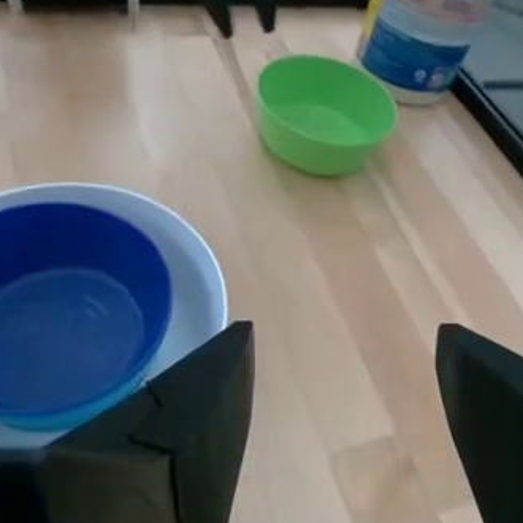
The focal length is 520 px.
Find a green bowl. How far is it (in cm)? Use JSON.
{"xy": [325, 113], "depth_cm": 48.1}
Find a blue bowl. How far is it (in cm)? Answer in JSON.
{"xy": [38, 313], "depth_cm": 29.1}
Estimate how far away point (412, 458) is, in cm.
30.0
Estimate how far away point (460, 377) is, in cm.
9.3
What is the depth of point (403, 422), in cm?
31.3
